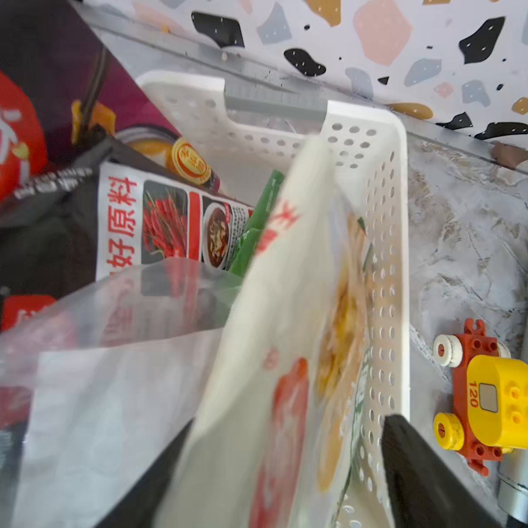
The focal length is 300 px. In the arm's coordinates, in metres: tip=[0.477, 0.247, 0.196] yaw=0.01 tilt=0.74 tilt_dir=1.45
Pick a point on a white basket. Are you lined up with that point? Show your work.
White basket: pixel (380, 229)
Going straight down, the gripper lands at: (276, 379)
Offset right in the image ≈ 0.082 m
Offset up in the image ≈ 0.116 m
Image right, in the arm's axes = (cos(yaw), sin(yaw)) = (cos(0.01), sin(0.01)) = (1.000, 0.010)
Image up, in the arm's axes = (-sin(yaw), cos(yaw)) = (-0.010, 1.000)
Move = offset right × image right + offset up × image up = 0.082 × (1.000, 0.010) + 0.116 × (-0.010, 1.000) = (0.081, 0.117) m
New position = tip + move = (0.477, 0.247) + (0.081, 0.117) = (0.558, 0.364) m
Length of the move = √(0.081² + 0.117²) = 0.142 m
Lined up (within 0.02 m)? 0.142 ≥ 0.02, so no
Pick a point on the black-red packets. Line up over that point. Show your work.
Black-red packets: pixel (34, 246)
Going straight down, the gripper lands at: (276, 379)
Offset right in the image ≈ -0.099 m
Offset up in the image ≈ 0.057 m
Image right, in the arm's axes = (cos(yaw), sin(yaw)) = (cos(0.01), sin(0.01)) = (1.000, 0.010)
Image up, in the arm's axes = (-sin(yaw), cos(yaw)) = (-0.010, 1.000)
Move = offset right × image right + offset up × image up = -0.099 × (1.000, 0.010) + 0.057 × (-0.010, 1.000) = (-0.100, 0.056) m
New position = tip + move = (0.477, 0.247) + (-0.100, 0.056) = (0.377, 0.303) m
Length of the move = √((-0.100)² + 0.056²) = 0.115 m
Lined up before the move (within 0.02 m)? 0.115 ≥ 0.02, so no
